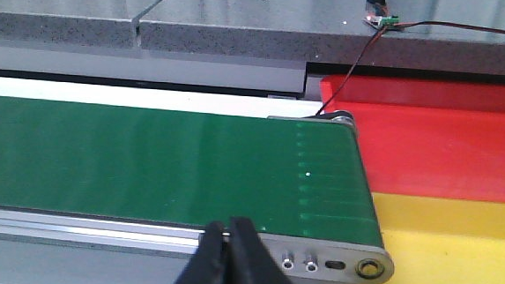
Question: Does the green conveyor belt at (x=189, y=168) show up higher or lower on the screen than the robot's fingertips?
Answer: In the photo, the green conveyor belt at (x=189, y=168) appears higher than the robot's fingertips.

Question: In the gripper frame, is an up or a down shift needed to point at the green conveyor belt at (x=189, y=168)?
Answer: Move the gripper down.

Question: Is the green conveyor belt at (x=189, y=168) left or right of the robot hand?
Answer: It's left for the green conveyor belt at (x=189, y=168).

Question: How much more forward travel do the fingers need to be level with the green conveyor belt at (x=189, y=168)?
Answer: Estimated 19.3 cm.

